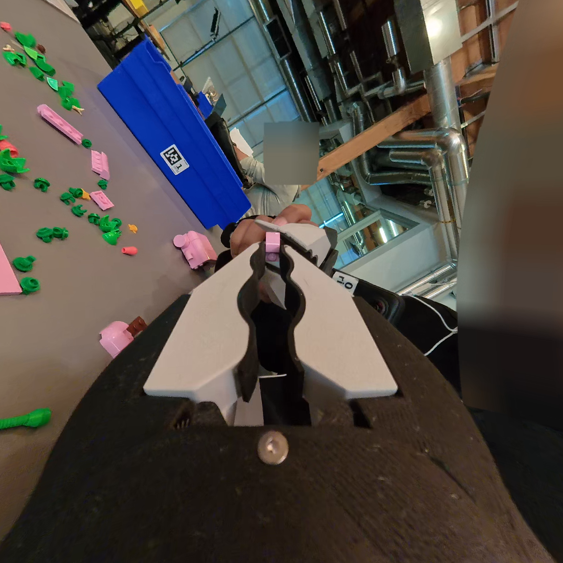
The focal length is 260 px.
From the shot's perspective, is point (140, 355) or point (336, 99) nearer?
point (140, 355)

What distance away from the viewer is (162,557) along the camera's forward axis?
0.129 feet

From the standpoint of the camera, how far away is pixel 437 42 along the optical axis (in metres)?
2.028

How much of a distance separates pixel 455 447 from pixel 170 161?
49.9 cm

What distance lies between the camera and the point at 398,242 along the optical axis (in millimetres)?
3255

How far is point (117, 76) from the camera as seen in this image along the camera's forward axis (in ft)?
1.178

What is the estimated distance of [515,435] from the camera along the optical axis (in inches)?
8.76

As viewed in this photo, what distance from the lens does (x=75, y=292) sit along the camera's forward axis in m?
0.152

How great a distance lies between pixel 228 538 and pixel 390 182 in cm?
428.8

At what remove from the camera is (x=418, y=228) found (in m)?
3.253

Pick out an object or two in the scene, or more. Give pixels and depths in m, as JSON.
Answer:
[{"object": "green stalk", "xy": [20, 420], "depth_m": 0.097}, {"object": "grey table", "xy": [86, 297], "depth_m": 0.158}, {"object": "blue bin", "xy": [169, 138], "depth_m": 0.409}, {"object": "pink sub-assembly", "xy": [192, 248], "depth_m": 0.327}]

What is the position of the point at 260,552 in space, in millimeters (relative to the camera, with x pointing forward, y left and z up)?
(40, 3, -40)

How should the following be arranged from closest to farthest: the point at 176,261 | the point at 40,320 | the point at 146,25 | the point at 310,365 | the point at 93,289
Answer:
the point at 310,365 < the point at 40,320 < the point at 93,289 < the point at 176,261 < the point at 146,25

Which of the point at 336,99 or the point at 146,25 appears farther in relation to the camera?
the point at 336,99

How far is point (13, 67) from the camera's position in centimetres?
20.9

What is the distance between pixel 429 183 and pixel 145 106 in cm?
357.2

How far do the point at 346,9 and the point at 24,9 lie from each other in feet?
15.828

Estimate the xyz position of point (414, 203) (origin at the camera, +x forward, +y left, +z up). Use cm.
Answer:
(372.3, -192.7, 113.5)
